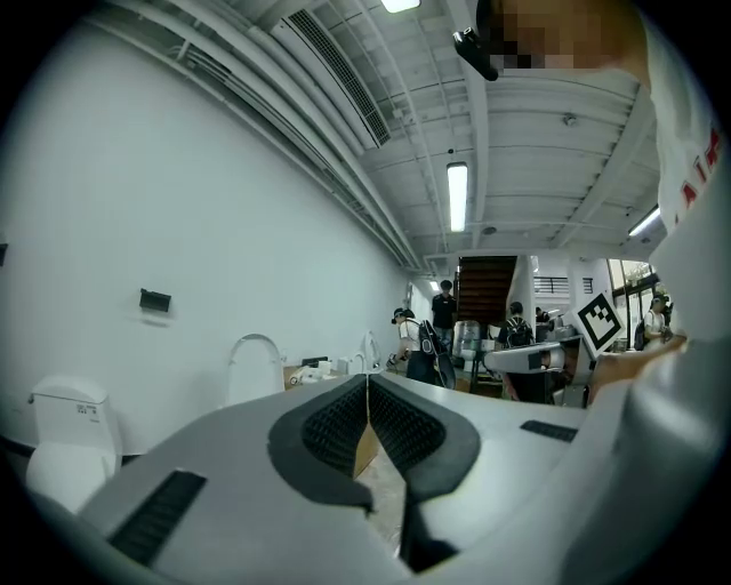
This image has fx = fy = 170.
What's the distance from my viewpoint to the raised lid at column 254, row 369? approx. 2.9 ft
Which sits in front relative to the camera, point column 463, row 245 or point column 398, row 170? point column 398, row 170
what depth is point column 506, row 294 at approx. 11.3 ft
Which is the more distant of point column 276, row 303 and point column 362, row 290? point column 362, row 290
Between the raised lid at column 254, row 369 and point column 463, row 245, what's the distance? approx. 12.4 ft
Tell me how far into the scene point column 233, row 288 sits, measured from the camera. approx. 3.2 ft
